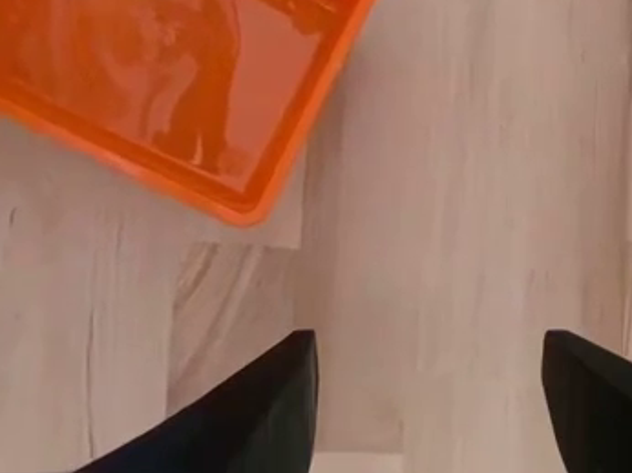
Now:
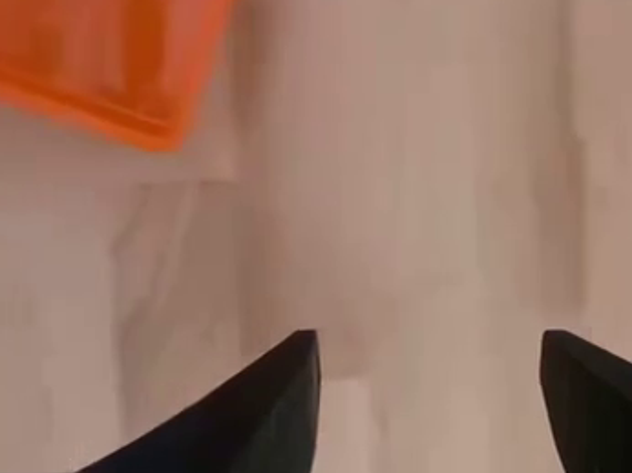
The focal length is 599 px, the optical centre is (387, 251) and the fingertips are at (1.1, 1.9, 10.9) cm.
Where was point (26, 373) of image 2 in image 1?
[79, 409]
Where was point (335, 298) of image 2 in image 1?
[378, 360]
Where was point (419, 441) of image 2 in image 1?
out of view
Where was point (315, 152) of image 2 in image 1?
[376, 229]
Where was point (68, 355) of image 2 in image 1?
[121, 396]
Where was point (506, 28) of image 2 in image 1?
[571, 133]
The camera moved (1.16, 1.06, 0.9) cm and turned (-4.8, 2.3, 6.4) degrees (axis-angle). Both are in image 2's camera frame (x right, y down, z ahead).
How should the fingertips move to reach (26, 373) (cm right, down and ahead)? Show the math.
Match in image 1: (79, 409)
Lens distortion: small
With the camera's turn undone = (79, 409) rotated by (4.8, -2.3, -6.4) degrees = (72, 394)
Disparity in x = 72 − 26 = 46 px
Pixels from centre = 72 − 387 = -315 px
Depth = (focal length × move right − pixels from centre × move ahead) ÷ disparity = (599 × 1.16 − (-315) × 0.9) ÷ 46 = (694.84 − (-283.5)) ÷ 46 = 978.34 ÷ 46 = 21.3 cm
Right of the camera ≈ -13.0 cm
Down from the camera ≈ 4.4 cm
Offset = (right, down, depth) − fingertips = (-13.0, 4.4, 21.3) − (1.1, 1.9, 10.9) = (-14.1, 2.5, 10.4) cm
Would the fingertips close on that exact spot? no
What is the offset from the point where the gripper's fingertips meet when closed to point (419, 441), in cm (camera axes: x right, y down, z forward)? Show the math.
Match in image 1: out of view, so can't triangulate
Estimated depth ≈ 23.3 cm
Right of the camera = (x − centre x) × depth ÷ focal length = (419 − 387) × 23.3 ÷ 599 = 1.2 cm
Down from the camera = (y − centre y) × depth ÷ focal length = (441 − 251) × 23.3 ÷ 599 = 7.4 cm
Offset = (right, down, depth) − fingertips = (1.2, 7.4, 23.3) − (1.1, 1.9, 10.9) = (0.1, 5.5, 12.4) cm
Would the fingertips close on that exact spot? no
